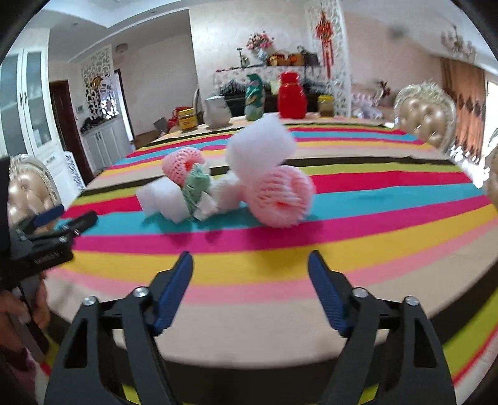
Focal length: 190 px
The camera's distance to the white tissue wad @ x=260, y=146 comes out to 7.3in.
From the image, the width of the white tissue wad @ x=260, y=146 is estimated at 2.0in.
